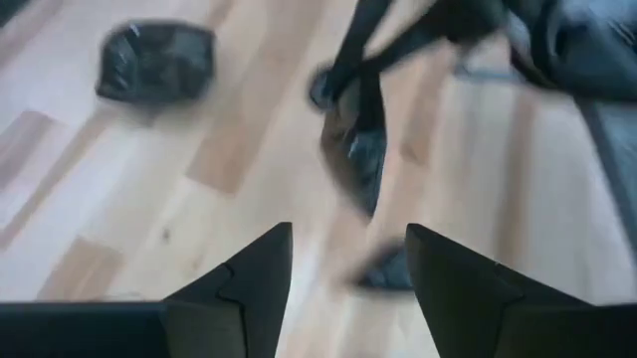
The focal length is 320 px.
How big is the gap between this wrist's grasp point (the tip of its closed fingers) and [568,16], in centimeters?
13.1

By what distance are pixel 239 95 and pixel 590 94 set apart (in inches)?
10.48

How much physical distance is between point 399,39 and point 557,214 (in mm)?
354

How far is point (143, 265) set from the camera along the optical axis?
0.804 ft

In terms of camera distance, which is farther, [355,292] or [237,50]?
[237,50]

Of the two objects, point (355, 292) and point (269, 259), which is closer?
point (269, 259)

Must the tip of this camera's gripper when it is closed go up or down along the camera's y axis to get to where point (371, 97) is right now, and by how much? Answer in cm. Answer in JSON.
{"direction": "up", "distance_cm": 6.0}

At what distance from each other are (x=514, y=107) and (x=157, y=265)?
0.447 meters

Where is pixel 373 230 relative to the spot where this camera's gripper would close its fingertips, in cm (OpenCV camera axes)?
(4.2, 2.8, 19.8)

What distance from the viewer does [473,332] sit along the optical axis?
6.8 centimetres

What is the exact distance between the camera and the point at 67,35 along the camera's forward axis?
0.939 ft

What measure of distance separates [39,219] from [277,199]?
178 mm

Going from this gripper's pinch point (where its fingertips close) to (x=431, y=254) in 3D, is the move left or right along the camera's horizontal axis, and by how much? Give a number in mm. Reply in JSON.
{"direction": "right", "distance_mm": 19}

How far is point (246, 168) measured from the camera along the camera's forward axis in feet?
0.959

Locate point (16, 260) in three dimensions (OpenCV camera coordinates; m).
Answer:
(-0.212, 0.055, 0.225)

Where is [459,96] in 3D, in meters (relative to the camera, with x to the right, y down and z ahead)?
(0.174, -0.104, 0.397)

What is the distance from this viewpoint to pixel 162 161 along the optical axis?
0.899 feet

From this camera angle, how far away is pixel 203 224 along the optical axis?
26.7 centimetres

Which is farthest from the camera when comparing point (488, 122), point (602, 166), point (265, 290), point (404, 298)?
point (488, 122)

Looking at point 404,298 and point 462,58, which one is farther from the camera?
point 462,58

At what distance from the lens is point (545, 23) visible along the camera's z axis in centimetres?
13.9

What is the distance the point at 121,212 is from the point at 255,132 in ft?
0.426

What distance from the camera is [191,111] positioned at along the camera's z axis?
11.63 inches

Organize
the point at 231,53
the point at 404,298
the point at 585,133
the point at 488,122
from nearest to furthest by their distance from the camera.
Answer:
1. the point at 404,298
2. the point at 231,53
3. the point at 488,122
4. the point at 585,133

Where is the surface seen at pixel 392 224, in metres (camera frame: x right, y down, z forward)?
(0.072, 0.042, 0.315)

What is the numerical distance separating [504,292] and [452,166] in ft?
1.051

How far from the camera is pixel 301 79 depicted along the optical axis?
0.341m
